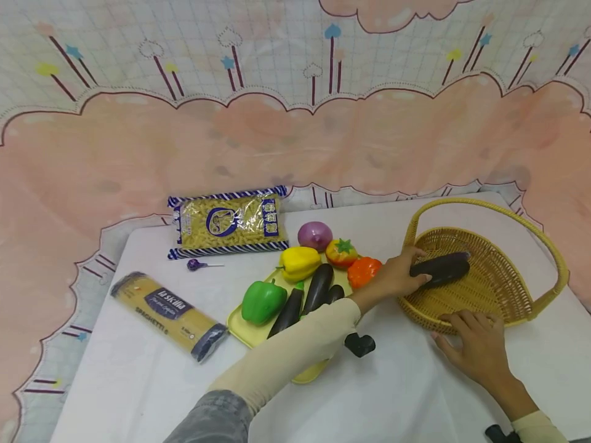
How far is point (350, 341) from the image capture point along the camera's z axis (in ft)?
1.369

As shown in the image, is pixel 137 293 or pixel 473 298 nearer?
pixel 473 298

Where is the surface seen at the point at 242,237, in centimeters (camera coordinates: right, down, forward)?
(-12.0, 4.1, 70.6)

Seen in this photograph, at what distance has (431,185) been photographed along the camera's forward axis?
2.412 ft

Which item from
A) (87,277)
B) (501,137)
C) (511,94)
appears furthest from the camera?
(87,277)

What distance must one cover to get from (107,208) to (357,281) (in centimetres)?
57.5

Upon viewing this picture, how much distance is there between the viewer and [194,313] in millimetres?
617

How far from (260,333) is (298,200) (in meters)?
0.361

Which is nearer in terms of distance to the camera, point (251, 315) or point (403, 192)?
point (251, 315)

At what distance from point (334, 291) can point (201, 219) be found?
1.181 feet

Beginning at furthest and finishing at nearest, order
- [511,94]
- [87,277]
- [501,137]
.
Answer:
1. [87,277]
2. [501,137]
3. [511,94]

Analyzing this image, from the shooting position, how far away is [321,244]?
0.668 metres

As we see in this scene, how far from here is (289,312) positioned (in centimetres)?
58.3

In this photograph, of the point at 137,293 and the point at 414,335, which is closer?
the point at 414,335

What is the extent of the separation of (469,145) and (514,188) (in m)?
0.202

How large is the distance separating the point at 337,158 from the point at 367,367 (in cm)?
47.8

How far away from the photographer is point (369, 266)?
1.957 ft

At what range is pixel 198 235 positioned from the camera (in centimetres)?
72.2

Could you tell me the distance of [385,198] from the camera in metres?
0.772

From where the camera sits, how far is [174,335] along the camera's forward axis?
58.7 centimetres

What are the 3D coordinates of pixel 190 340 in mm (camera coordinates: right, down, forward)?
(-189, 240, 575)

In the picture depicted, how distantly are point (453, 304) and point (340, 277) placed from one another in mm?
243

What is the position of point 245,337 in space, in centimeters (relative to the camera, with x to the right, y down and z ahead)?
(-9.5, 25.0, 59.4)
